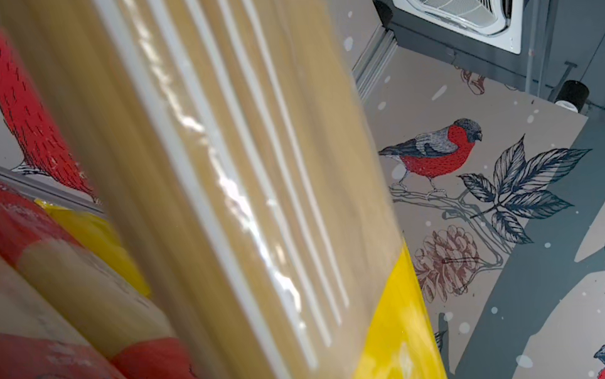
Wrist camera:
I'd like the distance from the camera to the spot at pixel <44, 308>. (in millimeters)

217mm.

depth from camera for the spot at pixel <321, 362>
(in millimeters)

81mm.

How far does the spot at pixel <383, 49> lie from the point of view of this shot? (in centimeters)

86.8cm.

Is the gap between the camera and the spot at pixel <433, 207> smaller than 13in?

No.

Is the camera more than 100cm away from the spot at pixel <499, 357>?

No.

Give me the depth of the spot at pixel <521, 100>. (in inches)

27.8in.

